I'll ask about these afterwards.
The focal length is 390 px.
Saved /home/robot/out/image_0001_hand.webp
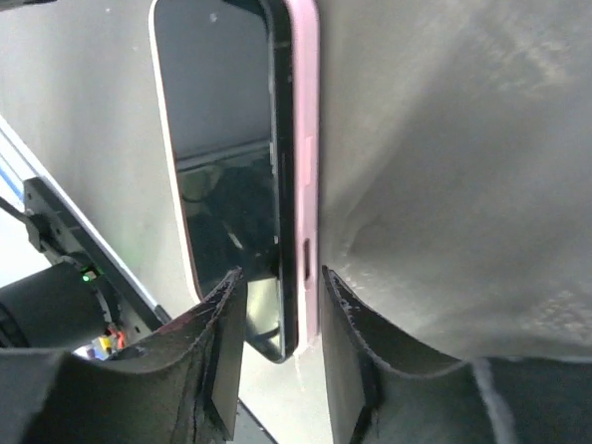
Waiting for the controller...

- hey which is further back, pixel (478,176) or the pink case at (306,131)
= pink case at (306,131)
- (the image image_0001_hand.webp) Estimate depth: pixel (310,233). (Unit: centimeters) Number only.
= 15.2
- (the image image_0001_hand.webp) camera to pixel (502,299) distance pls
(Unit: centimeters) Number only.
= 12.2
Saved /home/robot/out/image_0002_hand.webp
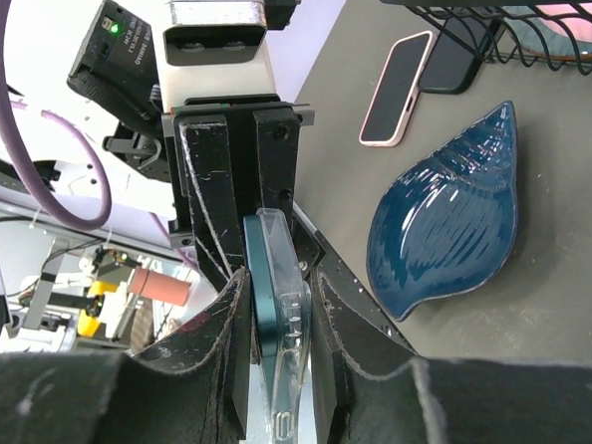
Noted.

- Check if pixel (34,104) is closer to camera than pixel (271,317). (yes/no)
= no
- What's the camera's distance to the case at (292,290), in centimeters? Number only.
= 12.9
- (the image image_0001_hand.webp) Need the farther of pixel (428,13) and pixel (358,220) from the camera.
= pixel (358,220)
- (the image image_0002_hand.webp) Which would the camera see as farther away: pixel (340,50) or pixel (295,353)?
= pixel (340,50)
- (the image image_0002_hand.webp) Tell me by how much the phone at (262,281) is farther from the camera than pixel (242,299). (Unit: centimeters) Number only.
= 2.1
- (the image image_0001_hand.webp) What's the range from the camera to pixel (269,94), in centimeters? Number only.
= 12.6
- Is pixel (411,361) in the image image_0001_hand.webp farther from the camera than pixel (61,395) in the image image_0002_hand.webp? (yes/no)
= yes
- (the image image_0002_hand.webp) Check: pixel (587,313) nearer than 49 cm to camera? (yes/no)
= yes
